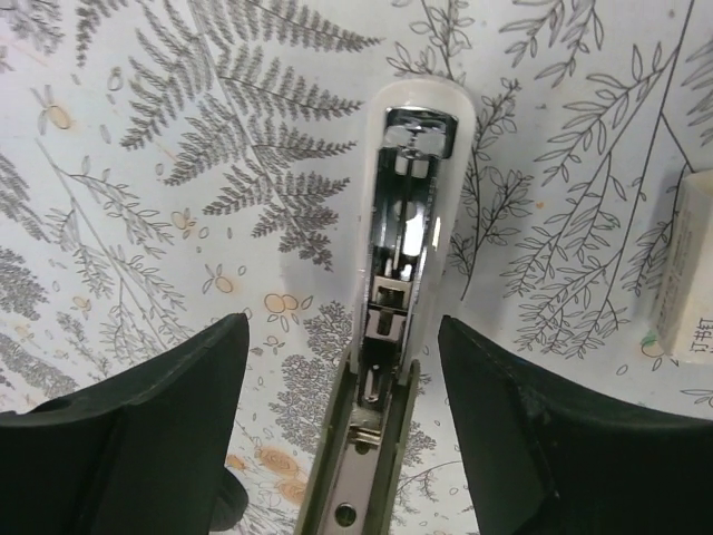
If you measured from the camera, would point 638,38 or point 491,174 be closer? Answer: point 638,38
When you look at this photo, can you tell me which of the two, point 582,285 or point 294,20, is positioned farther away from the camera that took it? Answer: point 582,285
From the camera, how far is point 566,459 (inches)? Answer: 2.5 in
Looking from the camera, how much further away is point 318,518 than point 192,449 (inches)? Answer: 1.6 in
